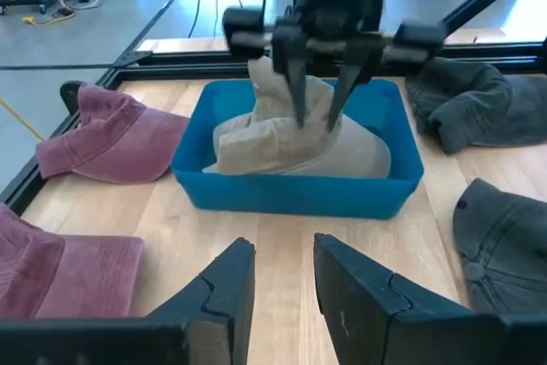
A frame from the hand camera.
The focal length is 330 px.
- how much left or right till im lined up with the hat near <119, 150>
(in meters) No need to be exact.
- 0.18 m to the left
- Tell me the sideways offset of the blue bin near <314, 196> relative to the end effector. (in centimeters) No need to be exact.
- 5 cm to the right
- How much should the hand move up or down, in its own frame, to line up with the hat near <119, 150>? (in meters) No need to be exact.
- 0.04 m down
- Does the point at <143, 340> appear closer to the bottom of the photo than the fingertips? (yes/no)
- yes
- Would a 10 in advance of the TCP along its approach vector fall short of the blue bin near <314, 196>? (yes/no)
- no
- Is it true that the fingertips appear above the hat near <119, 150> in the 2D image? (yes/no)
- no
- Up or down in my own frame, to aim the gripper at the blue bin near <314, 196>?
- down
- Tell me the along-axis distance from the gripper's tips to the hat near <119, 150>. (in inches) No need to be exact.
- 12 in
